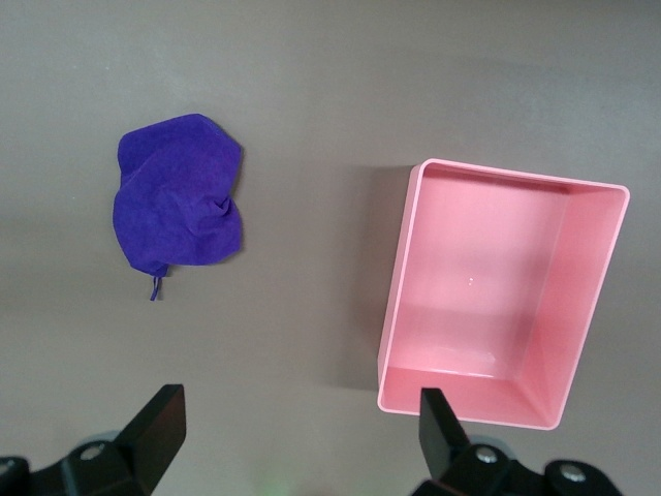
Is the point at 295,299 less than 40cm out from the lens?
no

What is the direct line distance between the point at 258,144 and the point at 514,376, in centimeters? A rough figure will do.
roughly 51cm

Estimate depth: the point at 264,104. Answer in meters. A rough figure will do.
roughly 0.52m

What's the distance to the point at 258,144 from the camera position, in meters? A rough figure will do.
roughly 0.53m

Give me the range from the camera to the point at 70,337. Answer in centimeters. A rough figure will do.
roughly 60cm

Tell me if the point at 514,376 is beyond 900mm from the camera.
no

